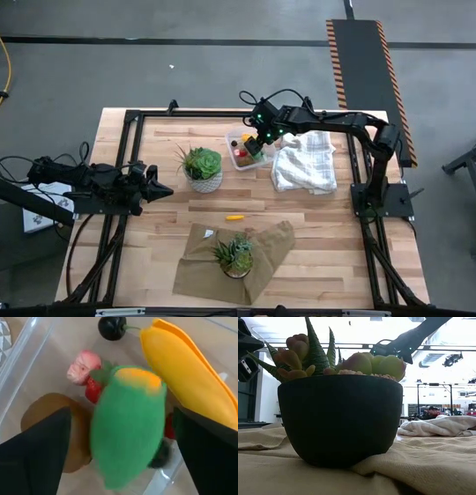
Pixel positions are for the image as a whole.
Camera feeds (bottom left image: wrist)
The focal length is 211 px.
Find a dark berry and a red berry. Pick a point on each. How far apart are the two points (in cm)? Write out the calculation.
Dark berry: at (112, 325), depth ≈ 17.7 cm
Red berry: at (93, 391), depth ≈ 16.5 cm
Offset across the image ≈ 5.7 cm
Depth offset = 17.7 - 16.5 = 1.2 cm
Total distance = √(offset across the image² + depth offset²) = √(5.7² + 1.2²) = 5.8 cm
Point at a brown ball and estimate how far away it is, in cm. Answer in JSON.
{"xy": [50, 404], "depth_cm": 16.2}
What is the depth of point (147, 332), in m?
0.151
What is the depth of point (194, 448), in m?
0.084
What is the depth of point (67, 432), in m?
0.098
